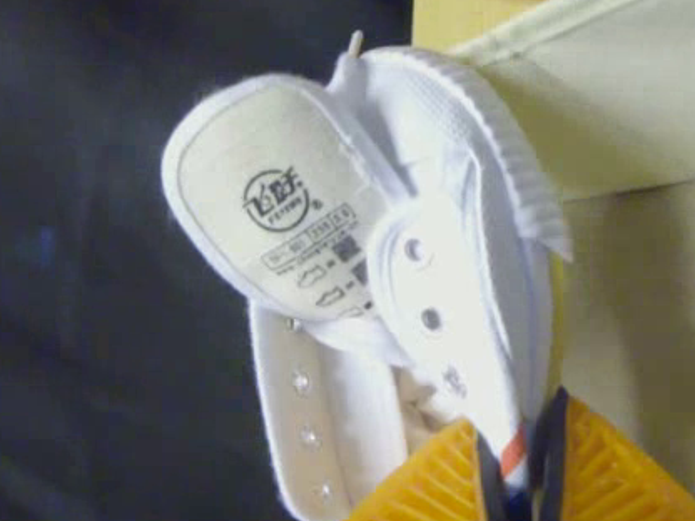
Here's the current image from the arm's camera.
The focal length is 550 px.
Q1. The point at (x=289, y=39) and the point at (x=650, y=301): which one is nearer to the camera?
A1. The point at (x=650, y=301)

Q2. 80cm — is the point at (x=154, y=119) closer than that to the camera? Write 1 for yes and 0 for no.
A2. 1

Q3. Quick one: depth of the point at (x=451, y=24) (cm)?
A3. 41.1cm

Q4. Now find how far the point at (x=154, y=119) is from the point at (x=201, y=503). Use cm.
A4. 40.5cm

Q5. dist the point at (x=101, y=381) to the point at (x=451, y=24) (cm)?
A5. 46.4cm

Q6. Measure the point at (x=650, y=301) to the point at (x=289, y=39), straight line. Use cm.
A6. 46.0cm

